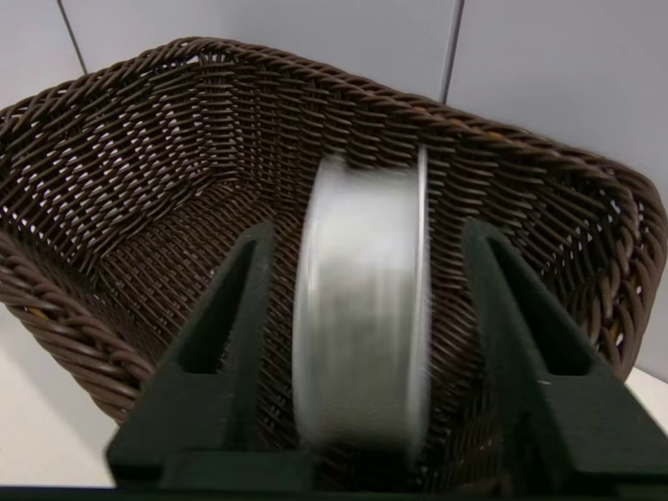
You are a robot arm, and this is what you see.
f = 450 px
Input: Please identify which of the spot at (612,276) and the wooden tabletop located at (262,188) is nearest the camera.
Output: There isn't a wooden tabletop in this view.
